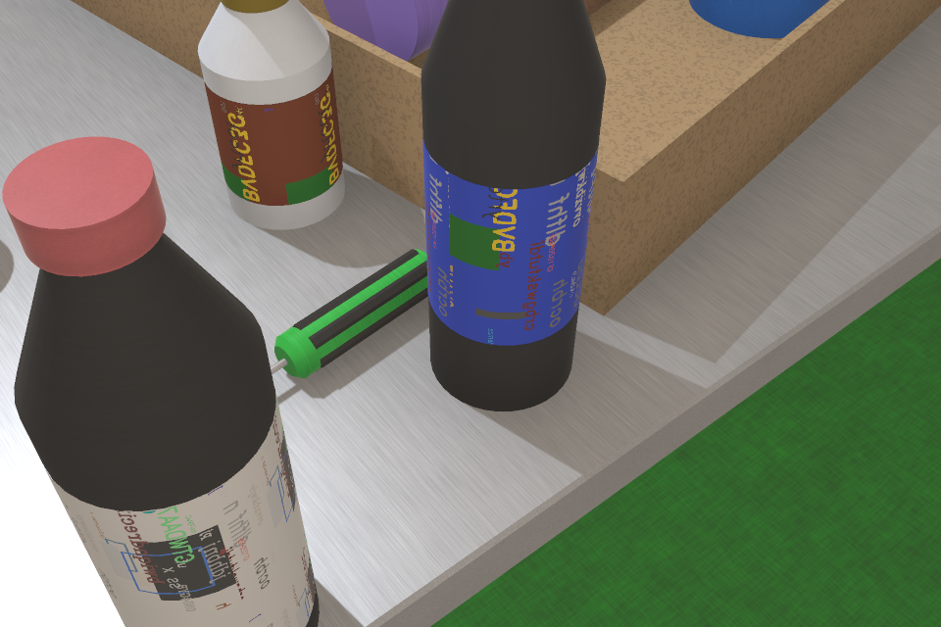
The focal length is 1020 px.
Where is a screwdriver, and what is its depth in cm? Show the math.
Pixel: (352, 315)
Endpoints: (337, 296), (365, 338)
Size in the image = √((365 − 337)² + (338 − 296)²) = 50 px
True size ≈ 2.1 cm
Depth = focal length × true size ÷ size in the image = 1020 × 2.1 ÷ 50 = 42.8 cm
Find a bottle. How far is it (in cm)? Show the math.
Pixel: (153, 402)
Endpoints: (20, 418), (269, 367)
Size in the image = √((269 − 20)² + (418 − 367)²) = 254 px
True size ≈ 5.8 cm
Depth = focal length × true size ÷ size in the image = 1020 × 5.8 ÷ 254 = 23.3 cm
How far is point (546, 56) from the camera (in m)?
0.303
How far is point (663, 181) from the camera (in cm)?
42.5
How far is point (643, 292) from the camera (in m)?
0.458
